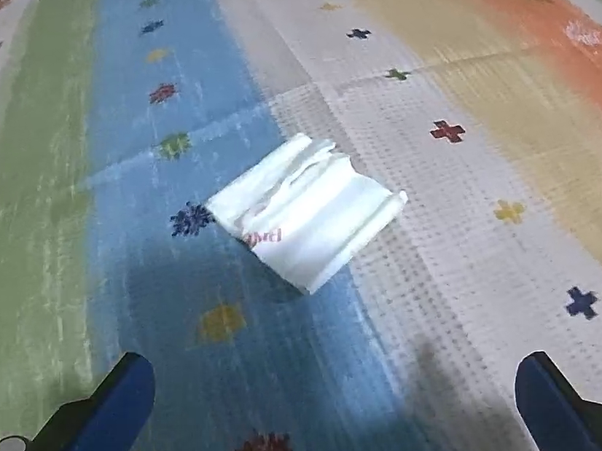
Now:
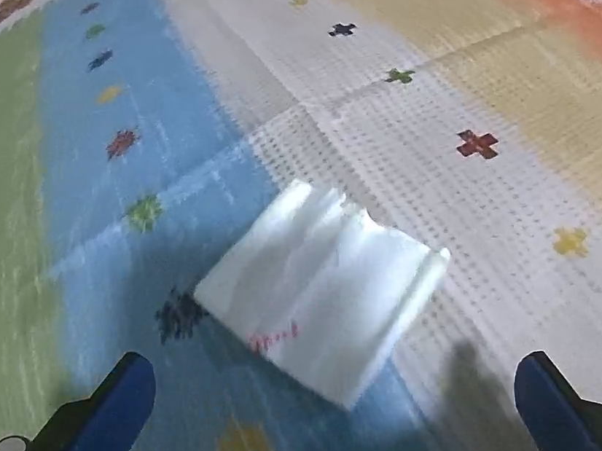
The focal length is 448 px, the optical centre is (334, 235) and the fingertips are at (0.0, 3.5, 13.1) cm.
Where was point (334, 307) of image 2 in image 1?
[311, 222]
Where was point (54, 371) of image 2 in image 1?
[75, 253]
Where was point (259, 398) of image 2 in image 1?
[241, 283]
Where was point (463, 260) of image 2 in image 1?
[419, 209]
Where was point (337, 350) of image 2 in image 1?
[308, 252]
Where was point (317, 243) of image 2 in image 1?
[306, 176]
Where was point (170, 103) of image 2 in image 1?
[209, 68]
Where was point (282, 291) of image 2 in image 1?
[273, 207]
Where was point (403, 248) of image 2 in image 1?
[371, 188]
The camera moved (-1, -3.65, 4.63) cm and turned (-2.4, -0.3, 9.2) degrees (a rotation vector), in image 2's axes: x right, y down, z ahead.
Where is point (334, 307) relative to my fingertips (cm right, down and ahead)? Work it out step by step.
Match in image 1: (311, 222)
Lens distortion: small
Without the rotation = (311, 222) rotated by (2.4, 0.3, -9.2) degrees = (310, 207)
Parallax in y = 207 - 307 = -100 px
Pixels from centre = 207 - 235 = -28 px
Depth = (focal length × move down - pixels from centre × move ahead) / parallax = (448 × (-3.65) - (-28) × 4.63) / (-100) = (-1635.2 - (-129.64)) / (-100) = -1505.56 / (-100) = 15.1 cm
Right of the camera = (x - centre x) × depth / focal length = (334 - 334) × 15.1 / 448 = 0.0 cm
Down from the camera = (y - centre y) × depth / focal length = (307 - 235) × 15.1 / 448 = 2.4 cm
Offset = (right, down, depth) - fingertips = (0.0, 2.4, 15.1) - (0.0, 3.5, 13.1) = (0.0, -1.1, 2.0) cm
If I closed now, would that point be between the fingertips? no
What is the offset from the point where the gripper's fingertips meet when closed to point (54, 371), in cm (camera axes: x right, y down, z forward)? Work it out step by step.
Match in image 1: (75, 253)
Lens distortion: too large to triangulate
Depth ≈ 15.8 cm
Right of the camera ≈ -12.0 cm
Down from the camera ≈ 5.8 cm
Offset = (right, down, depth) - fingertips = (-12.0, 5.8, 15.8) - (0.0, 3.5, 13.1) = (-12.0, 2.3, 2.7) cm
If I closed now, would that point be between the fingertips? no
